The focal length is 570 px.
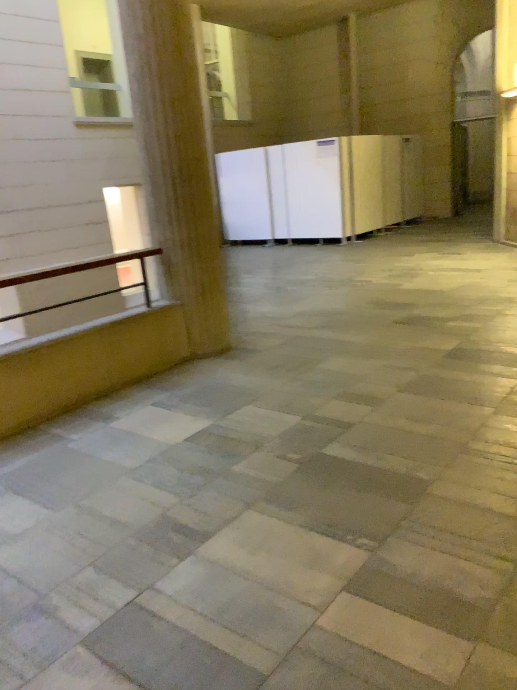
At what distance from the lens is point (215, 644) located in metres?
1.79

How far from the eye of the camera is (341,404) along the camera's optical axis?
3535mm

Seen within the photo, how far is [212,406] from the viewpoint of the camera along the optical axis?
12.1ft

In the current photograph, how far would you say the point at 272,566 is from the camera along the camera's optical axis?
2127 mm

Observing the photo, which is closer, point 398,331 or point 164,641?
point 164,641

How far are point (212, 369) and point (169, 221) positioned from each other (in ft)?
3.92

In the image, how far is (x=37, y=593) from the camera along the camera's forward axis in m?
2.10

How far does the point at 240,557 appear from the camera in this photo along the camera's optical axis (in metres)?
2.19

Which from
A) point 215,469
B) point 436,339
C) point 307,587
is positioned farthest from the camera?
point 436,339

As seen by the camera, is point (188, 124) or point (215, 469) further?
point (188, 124)

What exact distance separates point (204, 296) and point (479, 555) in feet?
10.2

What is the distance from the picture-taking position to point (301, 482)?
8.82ft

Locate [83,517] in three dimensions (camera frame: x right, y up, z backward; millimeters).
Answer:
(-774, -801, -2555)

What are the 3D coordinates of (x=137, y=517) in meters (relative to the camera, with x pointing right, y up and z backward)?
(-0.53, -0.79, -2.52)

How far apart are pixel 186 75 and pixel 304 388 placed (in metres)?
2.46

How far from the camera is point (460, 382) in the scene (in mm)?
3693

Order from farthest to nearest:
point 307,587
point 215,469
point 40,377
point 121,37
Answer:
point 121,37
point 40,377
point 215,469
point 307,587

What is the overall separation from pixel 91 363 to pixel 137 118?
6.17ft

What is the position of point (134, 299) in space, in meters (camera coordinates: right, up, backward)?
(-0.98, 0.31, -4.61)

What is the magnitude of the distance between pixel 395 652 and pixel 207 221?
353cm

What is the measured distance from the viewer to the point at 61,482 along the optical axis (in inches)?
114

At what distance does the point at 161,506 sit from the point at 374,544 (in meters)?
0.96

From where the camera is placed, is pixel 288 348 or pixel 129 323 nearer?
pixel 129 323
